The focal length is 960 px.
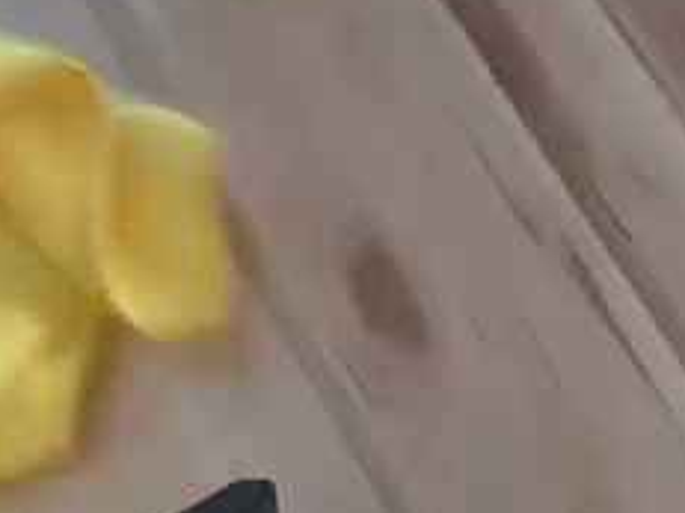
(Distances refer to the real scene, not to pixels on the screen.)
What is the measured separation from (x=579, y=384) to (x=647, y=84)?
102mm

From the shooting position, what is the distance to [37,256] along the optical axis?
10.27 inches

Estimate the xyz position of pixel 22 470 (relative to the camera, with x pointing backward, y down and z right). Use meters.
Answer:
(-0.267, 0.057, -0.084)

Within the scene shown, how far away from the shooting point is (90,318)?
0.263m

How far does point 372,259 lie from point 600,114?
0.086m

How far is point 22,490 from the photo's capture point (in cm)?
26.6

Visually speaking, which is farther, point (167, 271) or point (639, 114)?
point (639, 114)

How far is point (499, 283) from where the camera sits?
0.281m

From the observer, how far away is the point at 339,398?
0.888 ft

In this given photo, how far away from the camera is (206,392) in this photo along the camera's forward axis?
10.76 inches

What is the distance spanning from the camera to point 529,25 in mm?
313

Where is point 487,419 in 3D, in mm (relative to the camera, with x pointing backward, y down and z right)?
(-266, 46, 41)

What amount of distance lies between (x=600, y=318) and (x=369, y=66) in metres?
0.107

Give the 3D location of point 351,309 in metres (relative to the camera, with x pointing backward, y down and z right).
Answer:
(-0.280, 0.016, 0.003)

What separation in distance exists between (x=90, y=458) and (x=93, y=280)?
5.1 centimetres

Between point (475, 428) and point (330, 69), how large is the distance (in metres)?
0.121

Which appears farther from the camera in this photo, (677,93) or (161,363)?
(677,93)

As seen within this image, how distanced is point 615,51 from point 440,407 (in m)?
0.130

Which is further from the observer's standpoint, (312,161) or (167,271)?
(312,161)

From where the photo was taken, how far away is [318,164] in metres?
0.298

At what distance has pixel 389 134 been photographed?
0.300 meters
